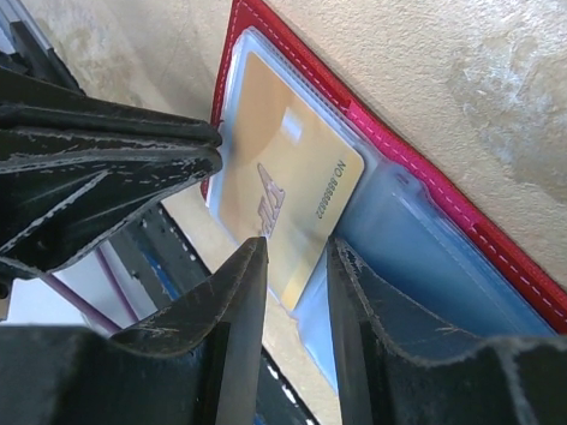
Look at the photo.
Prompt: Let me check the distance from the point at <404, 117> to the point at <413, 415>. Answer in inches. Return JSON.
Response: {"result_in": 3.1}

Prompt: Checking: how far is the point at <194, 63> from my camera right now? Answer in inches. Return JSON.
Response: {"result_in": 7.5}

Prompt: Which is closer: the point at <526, 16>, the point at <413, 415>? Return JSON.
Response: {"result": "point at <413, 415>"}

